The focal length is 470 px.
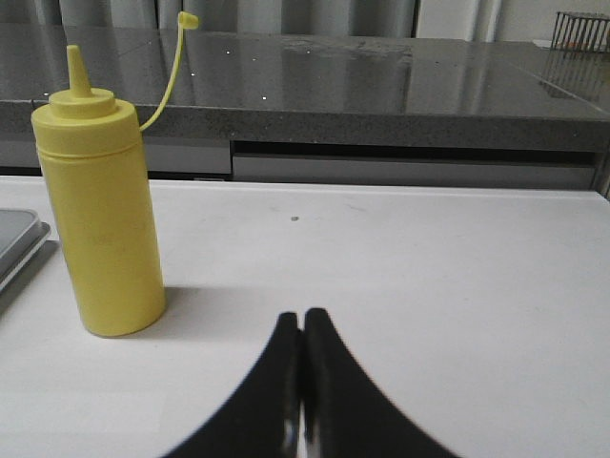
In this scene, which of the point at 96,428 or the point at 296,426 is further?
the point at 96,428

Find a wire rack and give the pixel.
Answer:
(581,29)

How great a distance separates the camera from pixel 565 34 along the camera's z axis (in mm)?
1011

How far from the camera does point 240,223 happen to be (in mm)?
509

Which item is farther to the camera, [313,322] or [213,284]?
[213,284]

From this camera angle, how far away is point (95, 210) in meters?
0.300

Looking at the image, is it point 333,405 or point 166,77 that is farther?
point 166,77

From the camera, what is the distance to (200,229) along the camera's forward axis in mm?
497

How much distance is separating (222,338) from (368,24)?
956mm

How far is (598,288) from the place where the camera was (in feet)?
1.395

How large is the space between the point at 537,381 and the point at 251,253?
0.861 feet

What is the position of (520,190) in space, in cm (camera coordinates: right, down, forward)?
(27.9, -3.5, 60.2)

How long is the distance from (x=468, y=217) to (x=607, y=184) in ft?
0.662

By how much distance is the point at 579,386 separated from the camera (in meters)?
0.325

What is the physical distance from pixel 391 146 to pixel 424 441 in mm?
571

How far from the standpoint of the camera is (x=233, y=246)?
1.541 ft

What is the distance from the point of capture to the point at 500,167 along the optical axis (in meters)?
0.599

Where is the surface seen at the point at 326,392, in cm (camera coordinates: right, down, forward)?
(0.4, 2.9, 7.8)
